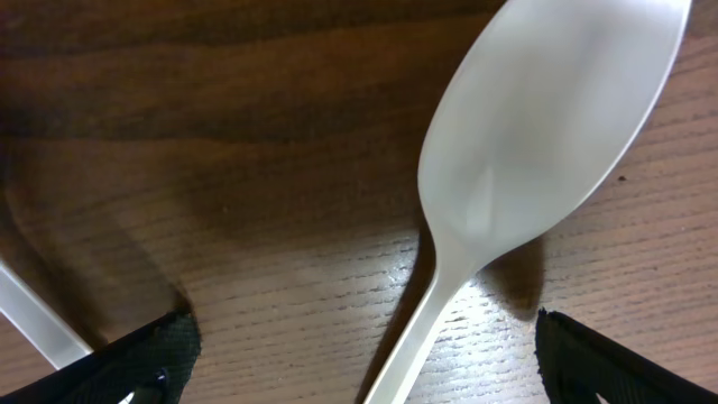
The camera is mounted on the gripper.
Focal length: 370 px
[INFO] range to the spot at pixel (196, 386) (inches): 4.1
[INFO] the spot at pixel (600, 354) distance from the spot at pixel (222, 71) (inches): 3.6
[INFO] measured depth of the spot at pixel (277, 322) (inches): 3.8
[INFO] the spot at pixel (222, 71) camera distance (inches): 2.8
